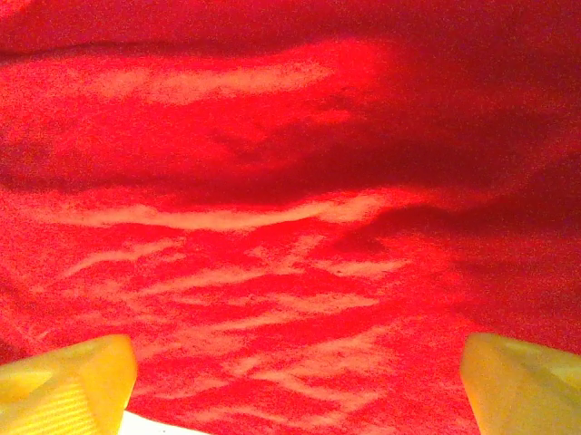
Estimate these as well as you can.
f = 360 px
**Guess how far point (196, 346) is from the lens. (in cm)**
17.6 centimetres

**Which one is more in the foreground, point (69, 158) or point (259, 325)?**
point (259, 325)

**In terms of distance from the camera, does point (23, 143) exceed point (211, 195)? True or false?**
true

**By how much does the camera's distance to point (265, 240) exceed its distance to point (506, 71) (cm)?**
3.7 centimetres

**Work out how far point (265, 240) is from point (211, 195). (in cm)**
3.3 centimetres

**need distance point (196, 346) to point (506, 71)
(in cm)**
17.5 centimetres

